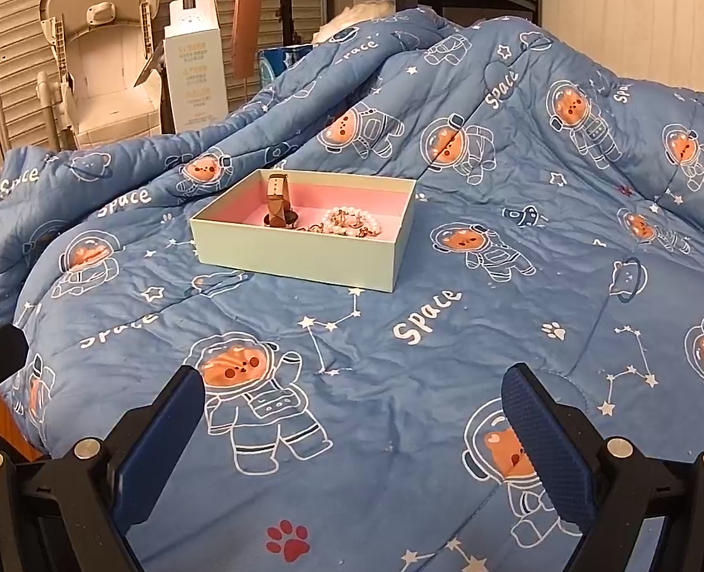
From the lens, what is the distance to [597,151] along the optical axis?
17.32 inches

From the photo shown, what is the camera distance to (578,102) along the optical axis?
421 millimetres

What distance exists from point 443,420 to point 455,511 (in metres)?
0.06

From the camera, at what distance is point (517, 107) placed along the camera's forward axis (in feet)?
1.50

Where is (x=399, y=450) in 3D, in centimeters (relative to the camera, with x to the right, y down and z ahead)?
(2.7, 9.5, 20.7)

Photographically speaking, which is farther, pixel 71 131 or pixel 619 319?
pixel 71 131

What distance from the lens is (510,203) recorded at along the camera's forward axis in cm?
46.0

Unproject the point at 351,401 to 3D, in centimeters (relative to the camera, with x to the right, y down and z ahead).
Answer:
(-0.1, 7.3, 23.5)

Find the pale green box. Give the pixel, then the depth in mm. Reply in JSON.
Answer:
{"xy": [299, 254], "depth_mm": 331}

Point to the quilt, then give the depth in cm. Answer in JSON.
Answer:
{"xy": [415, 355], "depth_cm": 26.8}

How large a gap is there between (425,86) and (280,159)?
22.5 centimetres

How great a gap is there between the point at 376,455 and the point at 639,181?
0.50 m

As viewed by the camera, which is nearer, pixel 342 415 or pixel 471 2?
pixel 342 415

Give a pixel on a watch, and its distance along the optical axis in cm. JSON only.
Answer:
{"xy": [279, 204], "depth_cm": 39.4}

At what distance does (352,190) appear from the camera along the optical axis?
1.450 feet

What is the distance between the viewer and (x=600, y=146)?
1.417ft

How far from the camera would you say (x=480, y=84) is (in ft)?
1.46

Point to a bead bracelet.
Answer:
(352, 223)

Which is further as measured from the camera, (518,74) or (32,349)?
(518,74)

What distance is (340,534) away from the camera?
0.16m

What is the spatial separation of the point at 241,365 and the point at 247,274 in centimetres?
11.9
